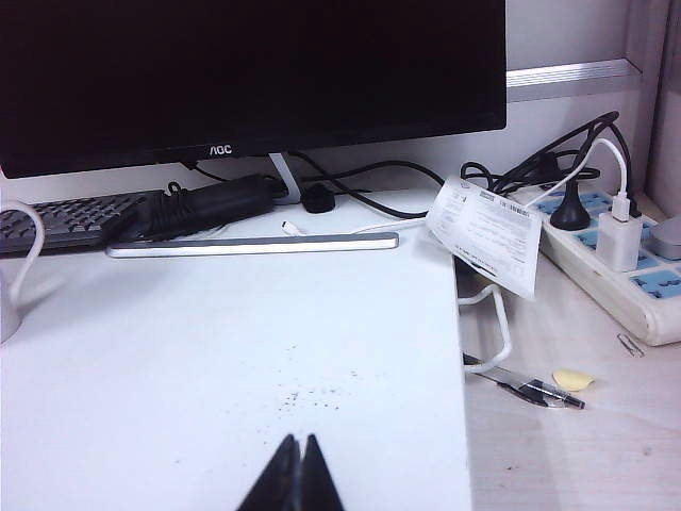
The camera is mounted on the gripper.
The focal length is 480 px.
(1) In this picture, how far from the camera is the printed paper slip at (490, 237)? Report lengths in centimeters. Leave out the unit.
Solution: 42.8
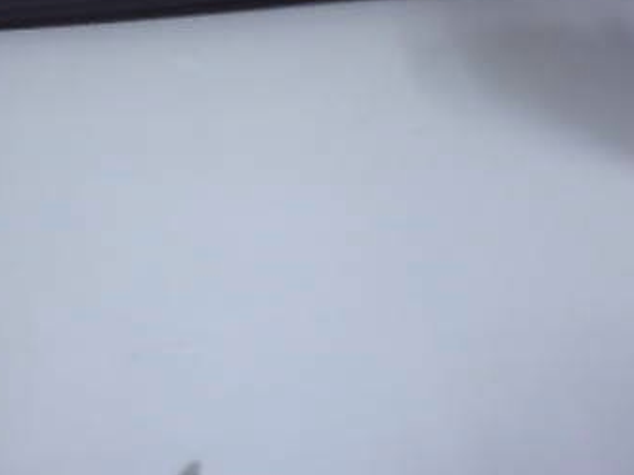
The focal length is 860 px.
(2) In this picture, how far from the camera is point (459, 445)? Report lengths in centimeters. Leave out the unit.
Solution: 21.3
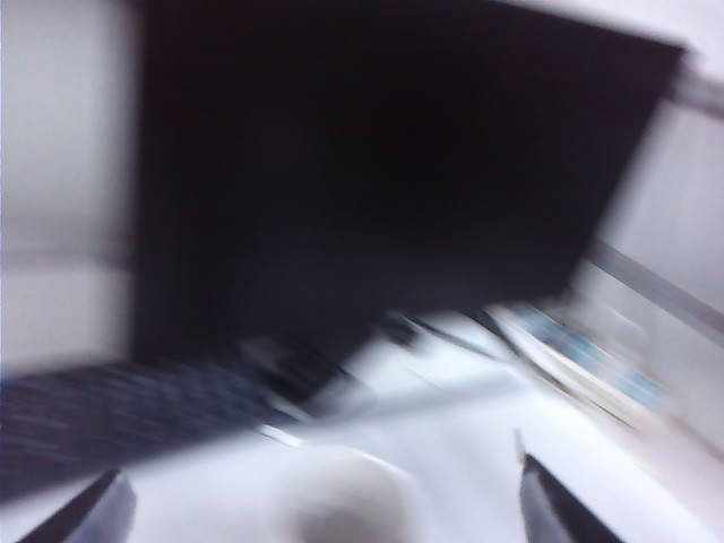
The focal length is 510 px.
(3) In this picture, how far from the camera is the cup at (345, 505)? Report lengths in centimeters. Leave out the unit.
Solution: 35.1
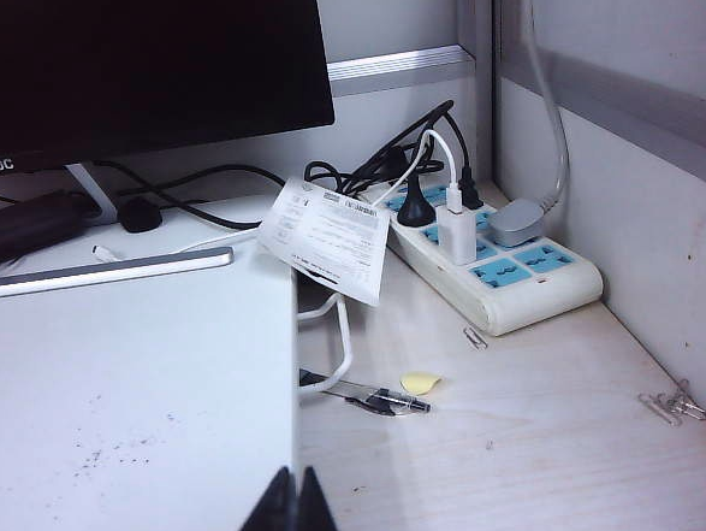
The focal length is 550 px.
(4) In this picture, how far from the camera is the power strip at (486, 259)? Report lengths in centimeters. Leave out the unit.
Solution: 43.5
